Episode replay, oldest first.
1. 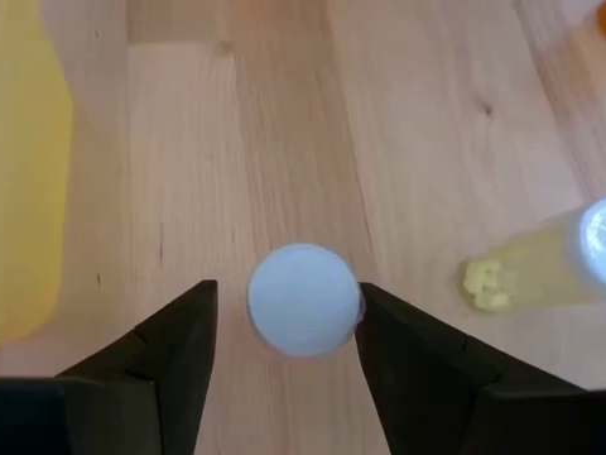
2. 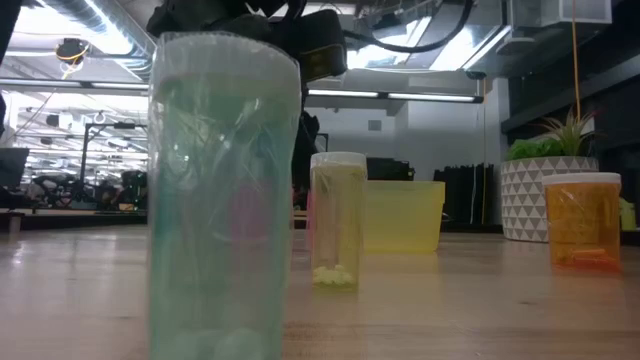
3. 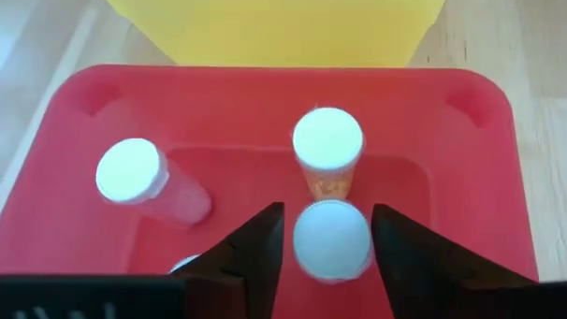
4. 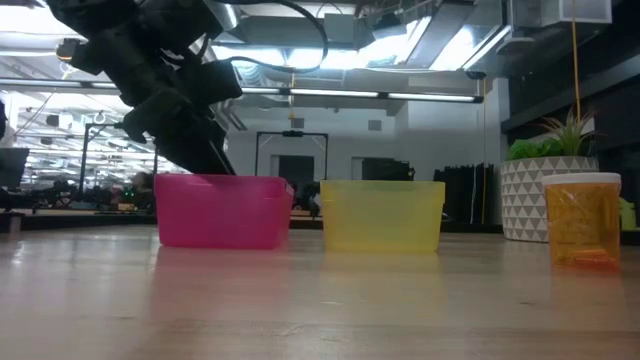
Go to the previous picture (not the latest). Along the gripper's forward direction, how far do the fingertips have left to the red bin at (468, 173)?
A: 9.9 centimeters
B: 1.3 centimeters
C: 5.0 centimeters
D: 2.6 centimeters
D
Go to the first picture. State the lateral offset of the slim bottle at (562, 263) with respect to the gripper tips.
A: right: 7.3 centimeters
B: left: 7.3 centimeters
A
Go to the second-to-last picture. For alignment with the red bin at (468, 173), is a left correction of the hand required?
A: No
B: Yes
A
